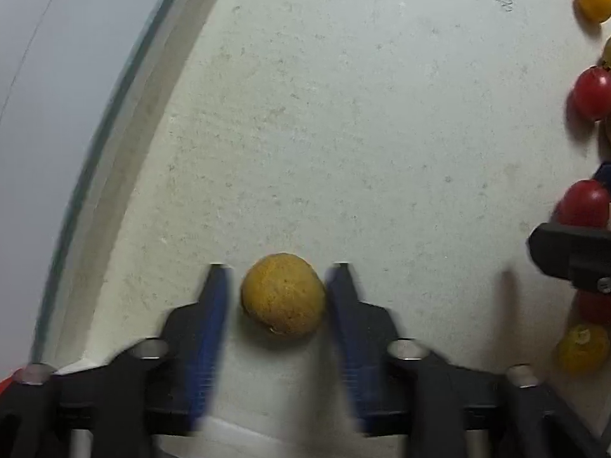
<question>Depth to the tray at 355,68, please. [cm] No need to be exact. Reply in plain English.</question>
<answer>Relative to the camera, the tray at 355,68 sits at a depth of 14cm.</answer>
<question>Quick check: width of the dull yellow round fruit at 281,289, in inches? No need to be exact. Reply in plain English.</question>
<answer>The width of the dull yellow round fruit at 281,289 is 1in.</answer>
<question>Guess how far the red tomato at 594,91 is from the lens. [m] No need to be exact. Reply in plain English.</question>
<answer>Seen from the camera, the red tomato at 594,91 lies at a depth of 0.12m.</answer>
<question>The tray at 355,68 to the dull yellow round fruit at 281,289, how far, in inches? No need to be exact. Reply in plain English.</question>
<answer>The Euclidean distance from the tray at 355,68 to the dull yellow round fruit at 281,289 measures 3in.</answer>
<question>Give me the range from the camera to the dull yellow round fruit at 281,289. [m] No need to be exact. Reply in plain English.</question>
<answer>The camera sees the dull yellow round fruit at 281,289 at a depth of 0.11m.</answer>
